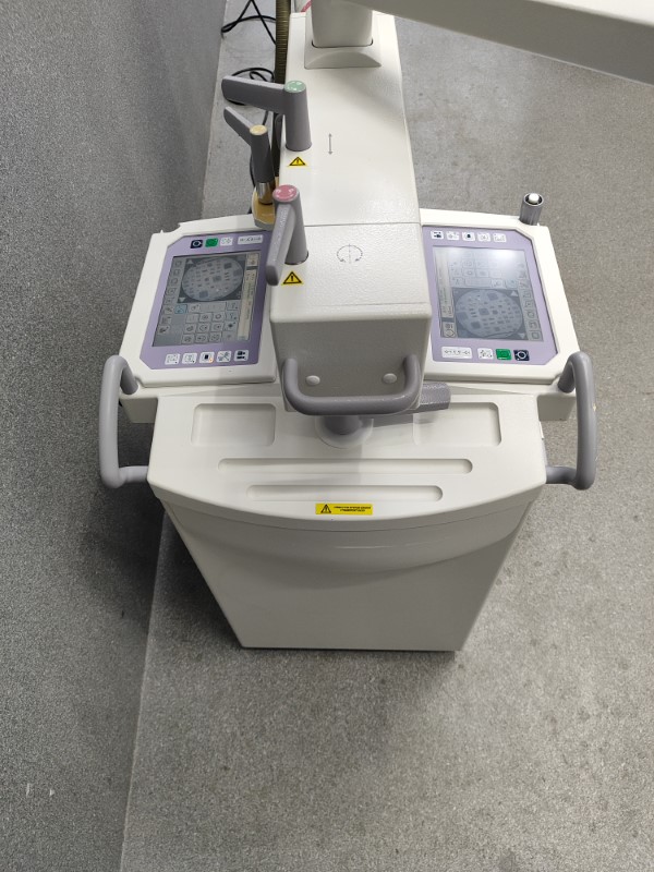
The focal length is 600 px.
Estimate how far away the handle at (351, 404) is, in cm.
76.9
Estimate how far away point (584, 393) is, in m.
0.828
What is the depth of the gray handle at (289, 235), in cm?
73.1
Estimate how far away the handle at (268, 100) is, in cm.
92.2
